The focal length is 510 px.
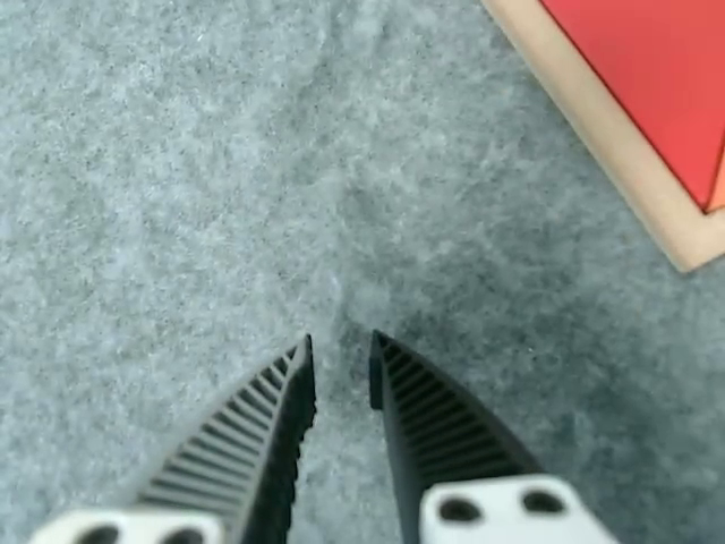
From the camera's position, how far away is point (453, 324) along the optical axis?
14.8cm

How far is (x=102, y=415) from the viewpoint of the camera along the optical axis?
0.552 ft

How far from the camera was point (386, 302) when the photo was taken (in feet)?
0.503

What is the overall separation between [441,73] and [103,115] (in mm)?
122

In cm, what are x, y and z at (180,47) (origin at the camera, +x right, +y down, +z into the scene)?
(-6.5, -8.2, 18.3)

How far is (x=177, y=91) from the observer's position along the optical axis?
180mm

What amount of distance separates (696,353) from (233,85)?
0.160 meters

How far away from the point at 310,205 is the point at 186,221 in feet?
0.143

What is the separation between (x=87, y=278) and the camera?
0.176 meters

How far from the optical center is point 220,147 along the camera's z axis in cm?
17.1

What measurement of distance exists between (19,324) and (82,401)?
39mm

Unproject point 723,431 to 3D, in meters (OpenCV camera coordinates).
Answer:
(0.090, 0.038, 0.128)

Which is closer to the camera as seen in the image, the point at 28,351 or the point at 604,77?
the point at 604,77

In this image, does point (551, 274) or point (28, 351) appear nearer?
point (551, 274)

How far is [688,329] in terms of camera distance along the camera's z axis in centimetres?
13.3

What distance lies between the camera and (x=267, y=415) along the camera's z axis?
0.098 m

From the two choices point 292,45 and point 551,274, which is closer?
point 551,274

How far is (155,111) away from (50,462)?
4.91 inches

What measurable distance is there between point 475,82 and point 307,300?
0.275 ft

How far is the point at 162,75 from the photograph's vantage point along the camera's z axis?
0.600 feet

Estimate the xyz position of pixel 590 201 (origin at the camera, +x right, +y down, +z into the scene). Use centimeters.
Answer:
(6.4, -2.2, 14.3)
